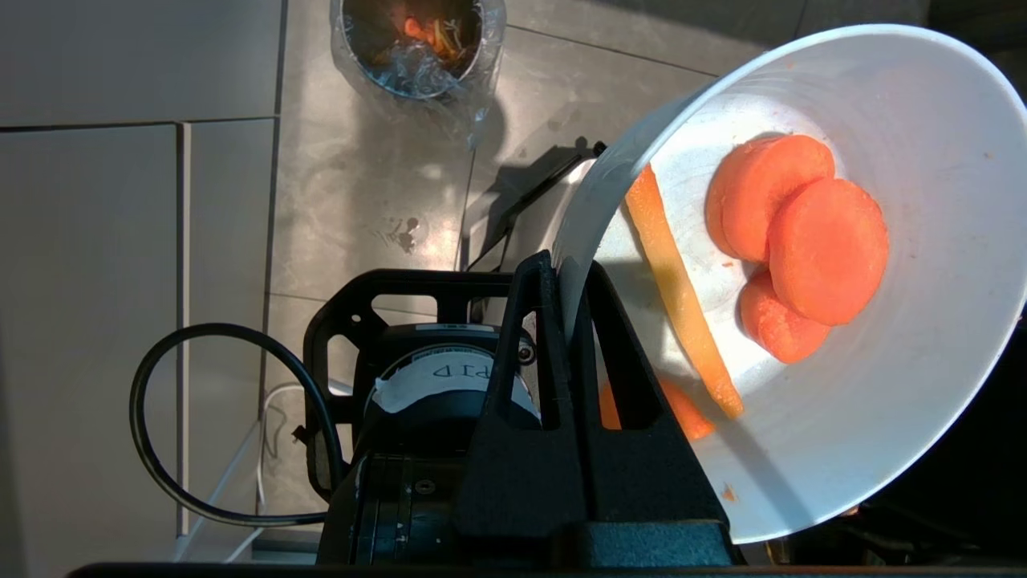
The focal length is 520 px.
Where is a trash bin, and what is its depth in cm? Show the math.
Position in the image: (418, 49)
Edges: (341, 72), (497, 72)
Size in the image = 497 - 341 = 156 px
True size ≈ 21.4 cm
Distance from the camera = focal length * true size / size in the image = 520 * 21.4 / 156 = 71.3 cm
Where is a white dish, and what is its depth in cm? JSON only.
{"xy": [923, 336], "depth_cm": 18.9}
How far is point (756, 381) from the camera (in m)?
0.220
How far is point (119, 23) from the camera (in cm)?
42.8
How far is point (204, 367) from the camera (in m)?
0.734
